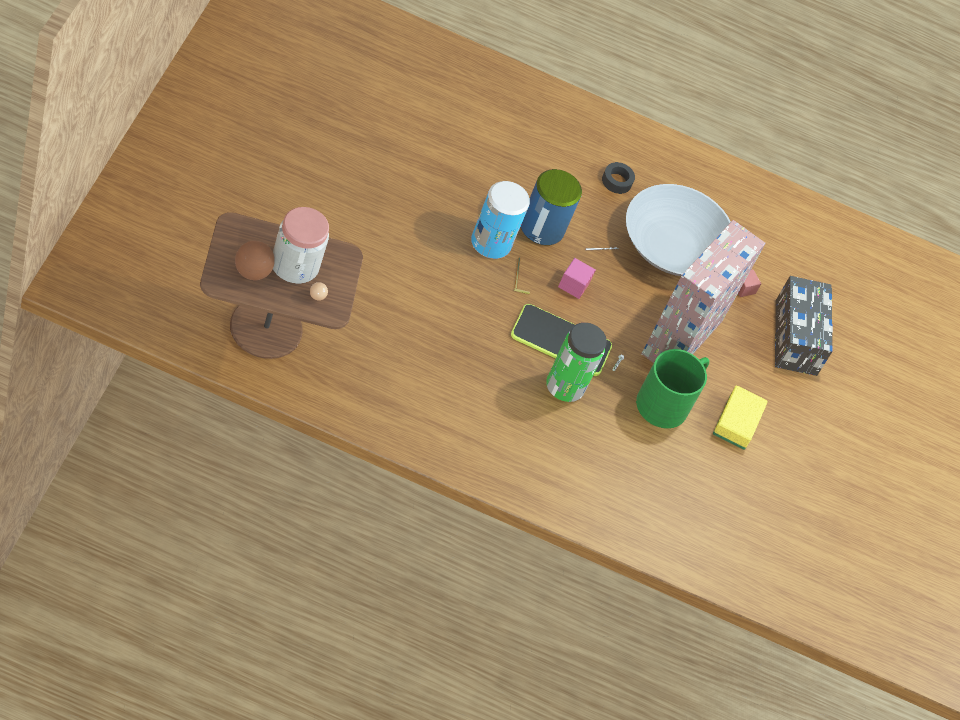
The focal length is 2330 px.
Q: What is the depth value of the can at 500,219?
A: Around 3.59 meters.
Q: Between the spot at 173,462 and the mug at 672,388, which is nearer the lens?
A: The mug at 672,388, by the look of it.
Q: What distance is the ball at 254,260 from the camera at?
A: Somewhere near 3.31 meters.
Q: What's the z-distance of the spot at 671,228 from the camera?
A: 3.80 meters, roughly.
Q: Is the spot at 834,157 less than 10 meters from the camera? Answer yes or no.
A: yes
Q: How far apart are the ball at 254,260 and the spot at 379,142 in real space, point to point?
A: It's about 0.52 meters.
